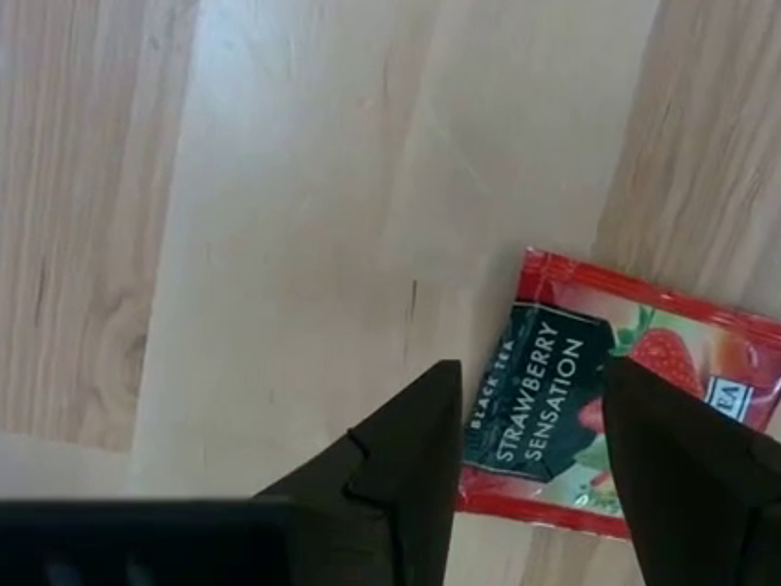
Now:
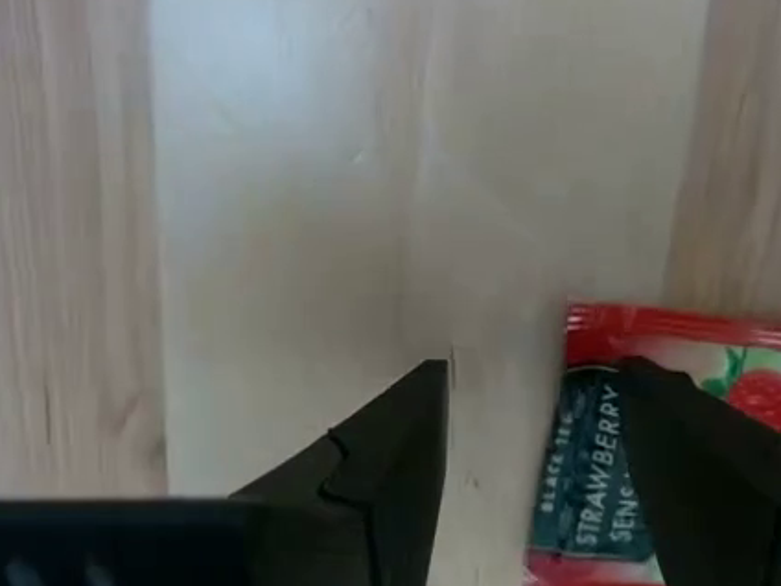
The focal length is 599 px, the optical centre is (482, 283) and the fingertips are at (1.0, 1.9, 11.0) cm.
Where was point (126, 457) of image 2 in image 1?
[107, 345]
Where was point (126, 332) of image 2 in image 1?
[131, 230]
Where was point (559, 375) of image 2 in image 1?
[506, 311]
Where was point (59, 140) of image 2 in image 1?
[103, 54]
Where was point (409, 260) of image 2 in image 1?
[393, 207]
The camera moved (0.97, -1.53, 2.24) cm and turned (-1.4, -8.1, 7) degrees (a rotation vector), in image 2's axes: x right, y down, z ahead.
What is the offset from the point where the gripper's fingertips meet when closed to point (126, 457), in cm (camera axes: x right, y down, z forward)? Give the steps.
Same point in image 1: (107, 345)
Lens distortion: small
Without the rotation = (107, 345) rotated by (1.4, 8.1, -7) degrees = (225, 363)
Disparity in x = 225 − 126 = 99 px
Pixels from centre = 225 − 482 = -257 px
Depth = (focal length × move right − pixels from centre × move ahead) ÷ disparity = (599 × 0.97 − (-257) × 2.24) ÷ 99 = (581.03 − (-575.68)) ÷ 99 = 1156.71 ÷ 99 = 11.7 cm
Right of the camera = (x − centre x) × depth ÷ focal length = (126 − 482) × 11.7 ÷ 599 = -7.0 cm
Down from the camera = (y − centre y) × depth ÷ focal length = (457 − 283) × 11.7 ÷ 599 = 3.4 cm
Offset = (right, down, depth) − fingertips = (-7.0, 3.4, 11.7) − (1.0, 1.9, 11.0) = (-8.0, 1.5, 0.7) cm
Would the fingertips close on that exact spot? no
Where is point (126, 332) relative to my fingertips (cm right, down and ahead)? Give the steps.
Same point in image 1: (131, 230)
Lens distortion: small
Without the rotation = (131, 230) rotated by (1.4, 8.1, -7) degrees = (232, 255)
Disparity in x = 232 − 126 = 106 px
Pixels from centre = 232 − 482 = -250 px
Depth = (focal length × move right − pixels from centre × move ahead) ÷ disparity = (599 × 0.97 − (-250) × 2.24) ÷ 106 = (581.03 − (-560)) ÷ 106 = 1141.03 ÷ 106 = 10.8 cm
Right of the camera = (x − centre x) × depth ÷ focal length = (126 − 482) × 10.8 ÷ 599 = -6.4 cm
Down from the camera = (y − centre y) × depth ÷ focal length = (332 − 283) × 10.8 ÷ 599 = 0.9 cm
Offset = (right, down, depth) − fingertips = (-6.4, 0.9, 10.8) − (1.0, 1.9, 11.0) = (-7.4, -1.0, -0.2) cm
Would the fingertips close on that exact spot? no
